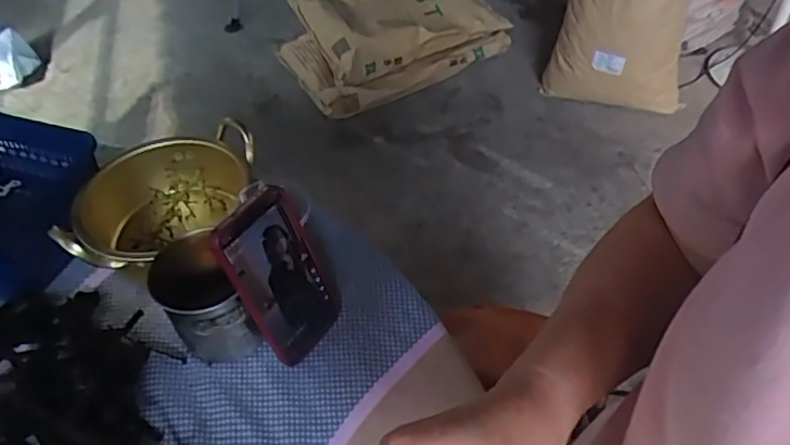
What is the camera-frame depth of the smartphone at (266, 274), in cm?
52.1
